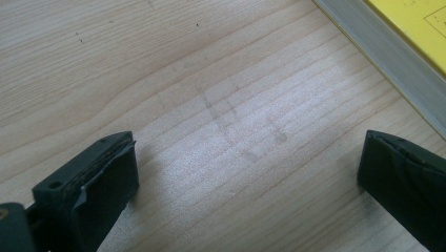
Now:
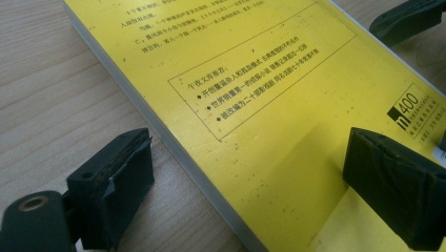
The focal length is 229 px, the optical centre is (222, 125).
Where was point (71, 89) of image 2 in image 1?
[299, 31]
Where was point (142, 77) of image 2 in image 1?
[397, 14]
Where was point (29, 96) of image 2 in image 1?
[268, 34]
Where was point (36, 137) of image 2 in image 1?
[280, 68]
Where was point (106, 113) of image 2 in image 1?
[333, 54]
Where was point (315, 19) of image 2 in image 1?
out of view
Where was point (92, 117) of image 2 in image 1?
[321, 55]
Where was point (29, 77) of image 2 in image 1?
[264, 18]
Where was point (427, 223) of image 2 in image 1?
on the gripper
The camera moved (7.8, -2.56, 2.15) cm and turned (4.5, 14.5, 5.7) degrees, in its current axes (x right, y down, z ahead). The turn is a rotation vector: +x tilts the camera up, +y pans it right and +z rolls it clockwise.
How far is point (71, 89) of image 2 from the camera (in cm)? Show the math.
Match in image 1: (299, 31)
Lens distortion: small
Corrected for the turn = (299, 31) rotated by (-4.5, -14.5, -5.7) degrees = (229, 51)
Parallax in x = 229 - 71 = 158 px
Pixels from centre = 229 - 222 = 7 px
Depth = (focal length * move right - pixels from centre * move ahead) / parallax = (229 * 7.8 - 7 * 2.15) / 158 = (1786.2 - 15.05) / 158 = 1771.15 / 158 = 11.2 cm
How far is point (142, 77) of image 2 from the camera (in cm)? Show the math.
Match in image 1: (397, 14)
Lens distortion: small
Corrected for the turn = (397, 14) rotated by (-4.5, -14.5, -5.7) degrees = (306, 37)
Parallax in x = 306 - 142 = 164 px
Pixels from centre = 306 - 222 = 84 px
Depth = (focal length * move right - pixels from centre * move ahead) / parallax = (229 * 7.8 - 84 * 2.15) / 164 = (1786.2 - 180.6) / 164 = 1605.6 / 164 = 9.8 cm
